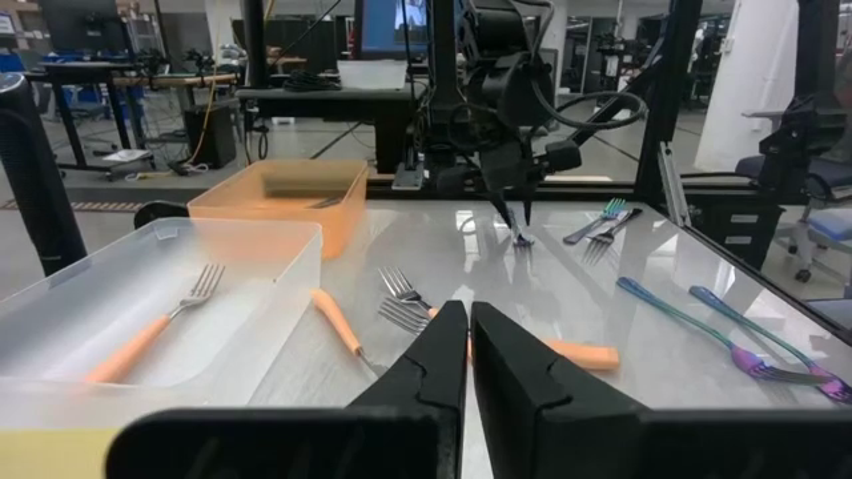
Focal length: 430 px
Input: How far is the orange-handled fork at column 116, row 366 from where the fingertips are? (Unit: inches) Tell me briefly.
Output: 13.2 inches.
Input: How far forward of the tool tip is the silver fork at column 401, row 288, along the tool axis? (Unit: inches) Tell me briefly.
Output: About 13.4 inches, forward only.
Input: How far must I translate sideways so my jaws align with the silver fork at column 401, row 288? (Unit: inches) Tell me briefly.
Output: Approximately 1.7 inches to the left.
